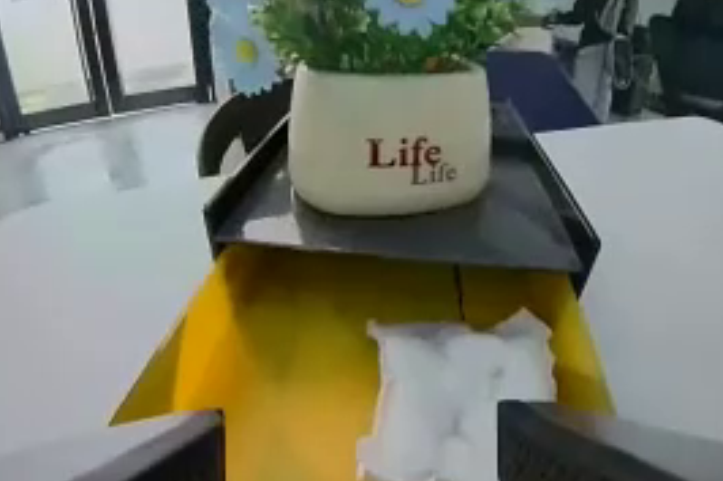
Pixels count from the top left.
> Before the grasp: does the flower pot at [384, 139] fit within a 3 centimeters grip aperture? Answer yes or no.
no
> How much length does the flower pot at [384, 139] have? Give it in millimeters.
Approximately 112 millimeters.
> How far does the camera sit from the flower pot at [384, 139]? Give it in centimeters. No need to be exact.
20 centimeters from the camera.
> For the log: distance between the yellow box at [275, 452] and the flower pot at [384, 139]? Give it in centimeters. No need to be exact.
I'd say 16 centimeters.
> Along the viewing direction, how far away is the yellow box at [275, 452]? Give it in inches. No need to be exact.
The depth is 7 inches.
